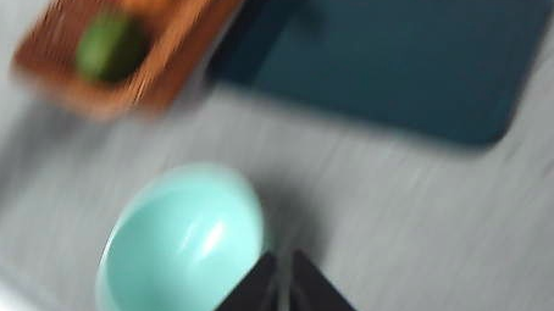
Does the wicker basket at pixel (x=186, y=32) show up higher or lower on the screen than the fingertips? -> The wicker basket at pixel (x=186, y=32) is higher in the picture.
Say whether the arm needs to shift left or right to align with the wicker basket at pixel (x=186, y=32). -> Easy: left.
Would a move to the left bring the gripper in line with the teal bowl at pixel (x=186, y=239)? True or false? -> true
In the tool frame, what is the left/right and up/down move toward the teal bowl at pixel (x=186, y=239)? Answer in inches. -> The gripper should go 2.8 inches left and 5.9 inches down.
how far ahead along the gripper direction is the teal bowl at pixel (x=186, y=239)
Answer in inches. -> 10.1 inches forward.
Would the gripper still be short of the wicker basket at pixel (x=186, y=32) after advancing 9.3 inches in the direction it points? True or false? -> true
